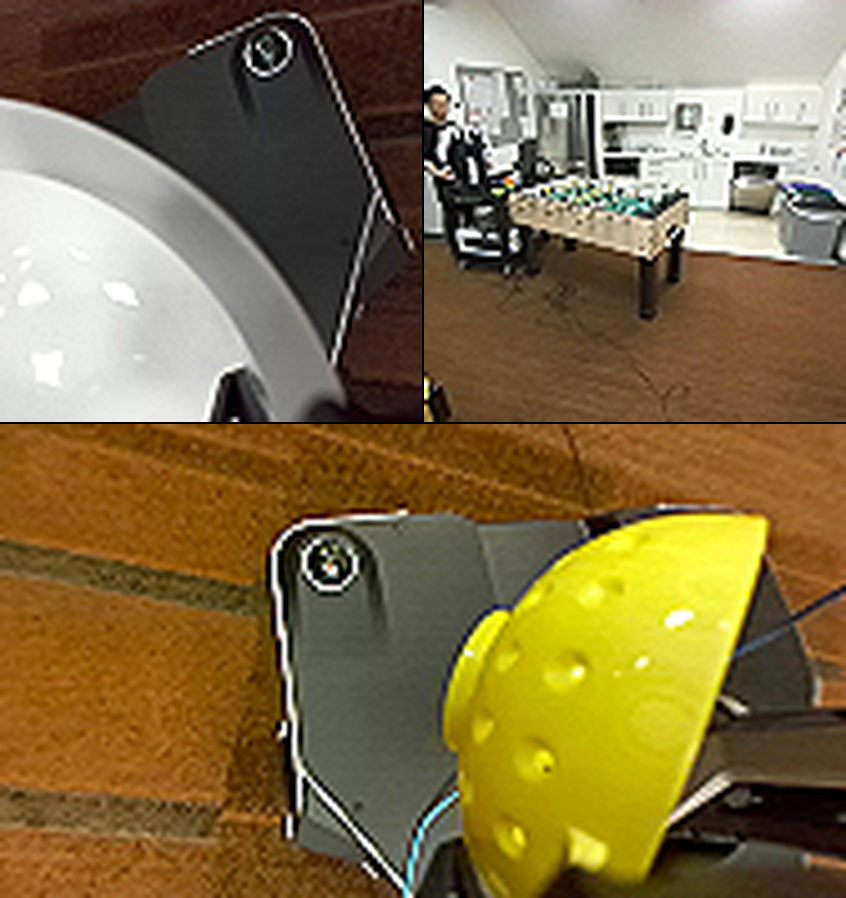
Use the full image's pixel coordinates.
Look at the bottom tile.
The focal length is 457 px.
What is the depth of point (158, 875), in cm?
62.2
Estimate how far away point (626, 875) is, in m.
0.072
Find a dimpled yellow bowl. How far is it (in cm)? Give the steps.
Location: (607, 698)
Edge pixels: (487, 657), (702, 729)
Span in the image = √((702 - 487)² + (729 - 657)²) = 227 px
True span ≈ 4.0 cm
Depth = focal length × true span / span in the image = 457 × 4.0 / 227 = 8.1 cm
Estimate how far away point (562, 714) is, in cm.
7.8
